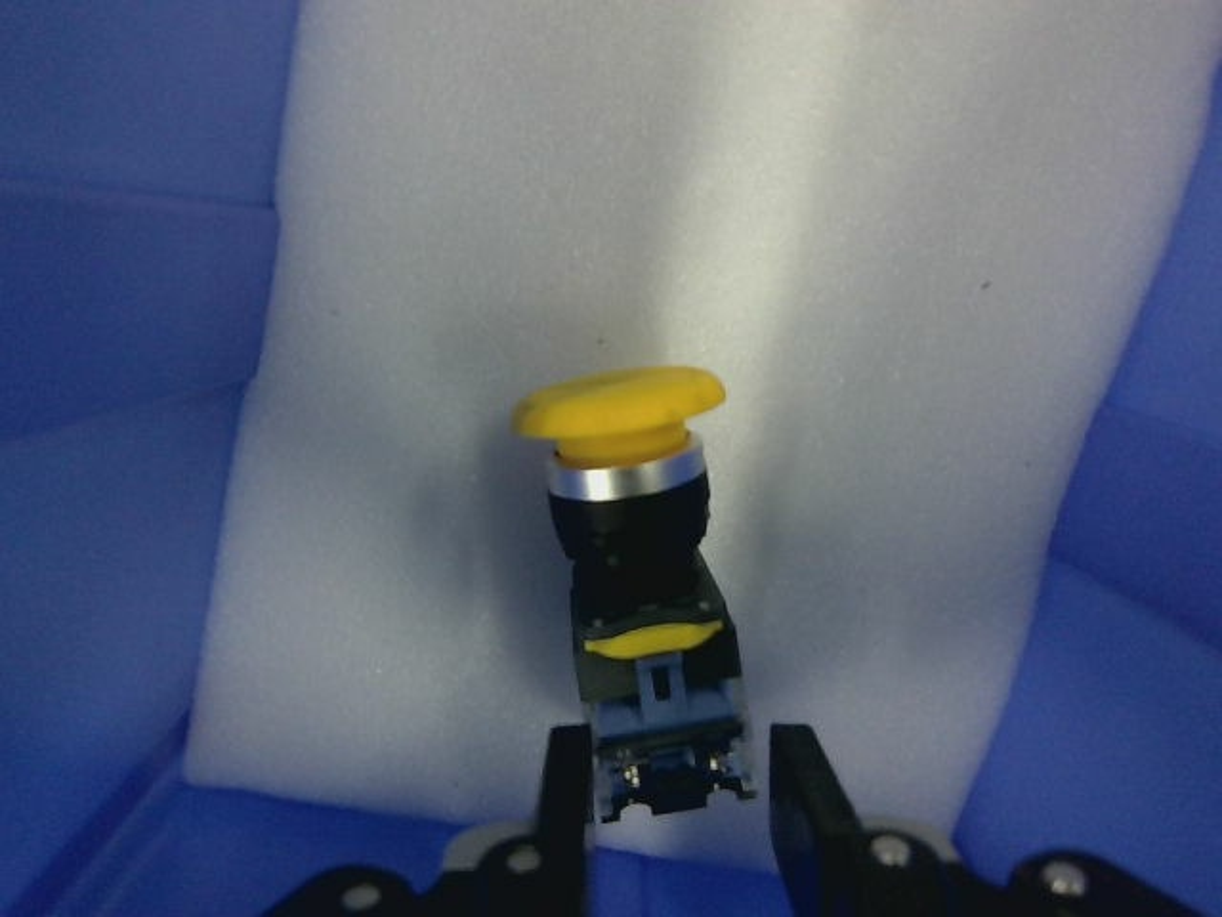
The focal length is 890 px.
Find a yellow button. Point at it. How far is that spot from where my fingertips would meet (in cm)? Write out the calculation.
Where the fingertips would meet: pixel (680, 778), depth ≈ 16.0 cm
Yellow button: pixel (608, 419), depth ≈ 14.9 cm
Forward = object depth - fingertip depth = 14.9 - 16.0 = -1.1 cm
Right of the fingertips ≈ -1.3 cm
Down from the fingertips ≈ -6.4 cm
Distance = sqrt(forward^2 + right^2 + down^2) = sqrt((-1.1)^2 + (-1.3)^2 + (-6.4)^2) = 6.6 cm
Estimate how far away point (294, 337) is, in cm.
17.4
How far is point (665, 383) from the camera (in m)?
0.155
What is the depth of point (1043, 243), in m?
0.176
